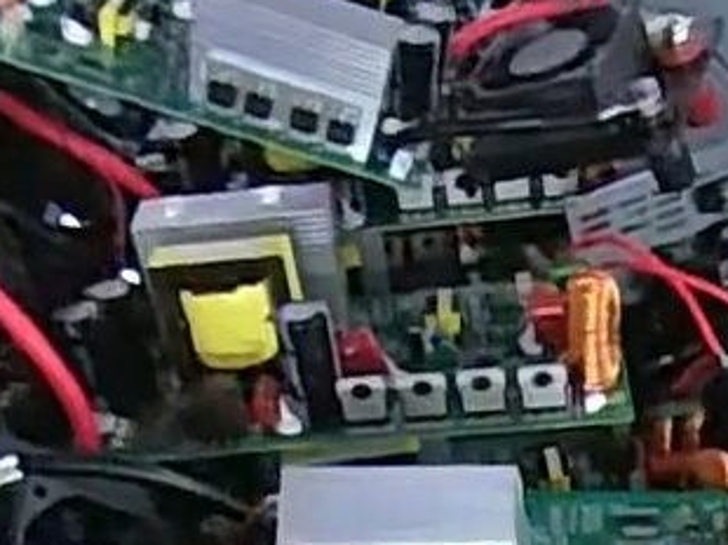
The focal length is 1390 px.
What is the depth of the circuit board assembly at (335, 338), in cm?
49.6
